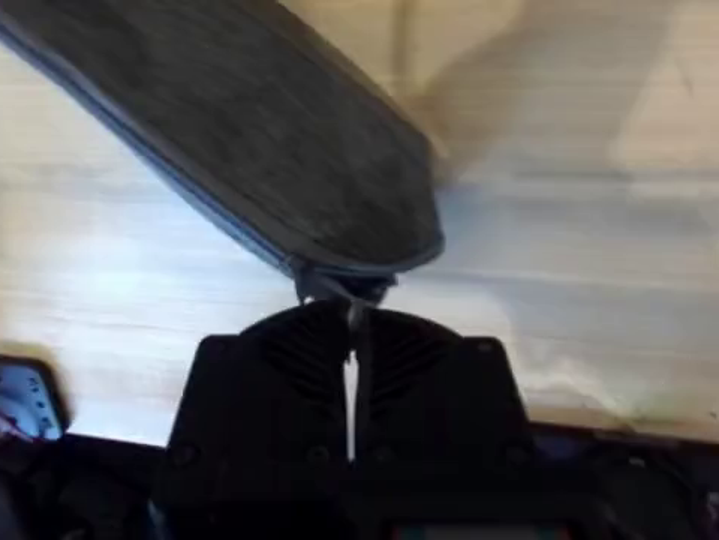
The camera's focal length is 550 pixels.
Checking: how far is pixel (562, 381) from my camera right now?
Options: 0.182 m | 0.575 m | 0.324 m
0.324 m
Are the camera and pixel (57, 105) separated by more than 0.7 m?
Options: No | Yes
No
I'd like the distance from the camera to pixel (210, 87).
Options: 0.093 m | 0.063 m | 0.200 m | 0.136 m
0.200 m
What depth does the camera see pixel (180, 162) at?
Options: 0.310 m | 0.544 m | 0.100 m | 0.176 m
0.176 m
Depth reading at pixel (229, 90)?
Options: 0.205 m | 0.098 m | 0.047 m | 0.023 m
0.205 m
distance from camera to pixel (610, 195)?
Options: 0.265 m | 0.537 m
0.265 m
